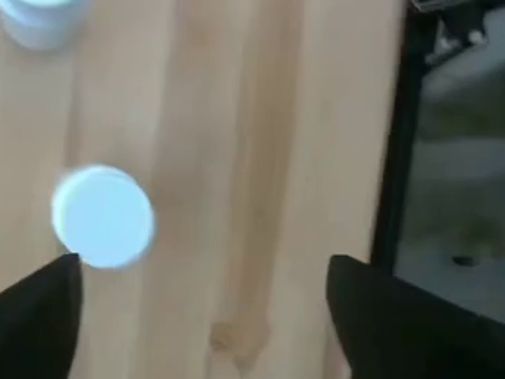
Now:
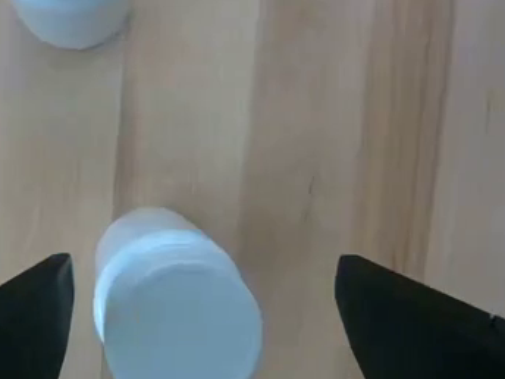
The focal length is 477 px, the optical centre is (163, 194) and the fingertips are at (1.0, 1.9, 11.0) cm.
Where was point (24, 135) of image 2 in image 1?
[3, 108]
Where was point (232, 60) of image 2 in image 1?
[150, 61]
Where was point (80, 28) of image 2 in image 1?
[48, 40]
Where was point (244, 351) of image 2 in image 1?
[140, 230]
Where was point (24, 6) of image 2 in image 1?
[11, 22]
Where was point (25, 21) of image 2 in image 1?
[9, 31]
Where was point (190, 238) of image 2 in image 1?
[112, 168]
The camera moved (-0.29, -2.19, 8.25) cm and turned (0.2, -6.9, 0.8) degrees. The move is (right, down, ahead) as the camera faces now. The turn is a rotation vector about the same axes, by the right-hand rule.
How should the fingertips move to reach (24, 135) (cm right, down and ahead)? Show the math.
Same point in image 1: (3, 108)
Lens distortion: small
Corrected for the turn = (3, 108) rotated by (-0.2, 6.9, -0.8) degrees = (64, 114)
Shift in x = 64 - 24 = 40 px
Pixels from centre = 64 - 163 = -99 px
Depth = (focal length * move right - pixels from centre * move ahead) / shift = (477 * (-0.29) - (-99) * 8.25) / 40 = (-138.33 - (-816.75)) / 40 = 678.42 / 40 = 17.0 cm
Right of the camera = (x - centre x) * depth / focal length = (24 - 163) * 17.0 / 477 = -5.0 cm
Down from the camera = (y - centre y) * depth / focal length = (135 - 194) * 17.0 / 477 = -2.1 cm
From the fingertips = (right, down, depth) - fingertips = (-5.0, -2.1, 17.0) - (1.0, 1.9, 11.0) = (-6.0, -4.0, 6.0) cm
Is that point where the fingertips would close? no
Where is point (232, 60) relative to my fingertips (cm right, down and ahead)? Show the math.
Same point in image 1: (150, 61)
Lens distortion: small
Corrected for the turn = (150, 61) rotated by (-0.2, 6.9, -0.8) degrees = (206, 62)
Shift in x = 206 - 232 = -26 px
Pixels from centre = 206 - 163 = 43 px
Depth = (focal length * move right - pixels from centre * move ahead) / shift = (477 * (-0.29) - 43 * 8.25) / (-26) = (-138.33 - 354.75) / (-26) = -493.08 / (-26) = 19.0 cm
Right of the camera = (x - centre x) * depth / focal length = (232 - 163) * 19.0 / 477 = 2.7 cm
Down from the camera = (y - centre y) * depth / focal length = (60 - 194) * 19.0 / 477 = -5.3 cm
From the fingertips = (right, down, depth) - fingertips = (2.7, -5.3, 19.0) - (1.0, 1.9, 11.0) = (1.7, -7.2, 8.0) cm
Is that point where the fingertips would close? no
